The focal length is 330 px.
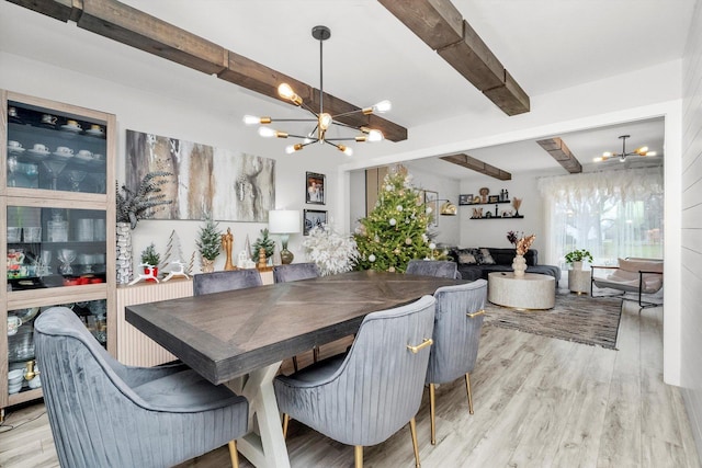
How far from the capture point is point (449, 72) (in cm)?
272

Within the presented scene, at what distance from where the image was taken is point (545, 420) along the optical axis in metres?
2.02

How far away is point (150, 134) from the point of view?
3043 mm

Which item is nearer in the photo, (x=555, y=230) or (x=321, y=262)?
(x=321, y=262)

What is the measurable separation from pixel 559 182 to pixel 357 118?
5214mm

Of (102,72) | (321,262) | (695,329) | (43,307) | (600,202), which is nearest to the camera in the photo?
(695,329)

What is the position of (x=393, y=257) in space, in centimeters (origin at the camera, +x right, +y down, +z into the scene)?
(51, 28, 398)

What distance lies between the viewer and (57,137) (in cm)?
236

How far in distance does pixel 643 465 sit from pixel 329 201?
3.91m

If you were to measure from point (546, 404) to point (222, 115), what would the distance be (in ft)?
12.8

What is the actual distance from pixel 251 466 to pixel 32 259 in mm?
2065

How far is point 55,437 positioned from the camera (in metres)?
1.02

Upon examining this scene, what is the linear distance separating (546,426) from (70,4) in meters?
3.50

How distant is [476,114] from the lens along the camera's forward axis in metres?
3.54

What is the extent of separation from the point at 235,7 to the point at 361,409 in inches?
88.0

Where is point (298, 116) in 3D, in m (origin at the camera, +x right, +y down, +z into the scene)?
(-0.59, -1.33, 3.70)

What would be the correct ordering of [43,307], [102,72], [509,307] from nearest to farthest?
[43,307] → [102,72] → [509,307]

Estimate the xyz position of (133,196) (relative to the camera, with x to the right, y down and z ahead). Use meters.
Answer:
(-1.88, -0.32, 2.83)

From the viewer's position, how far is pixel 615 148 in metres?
5.14

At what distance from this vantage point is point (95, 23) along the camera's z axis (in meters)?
1.81

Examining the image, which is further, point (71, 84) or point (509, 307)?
point (509, 307)

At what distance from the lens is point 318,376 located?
1556 mm
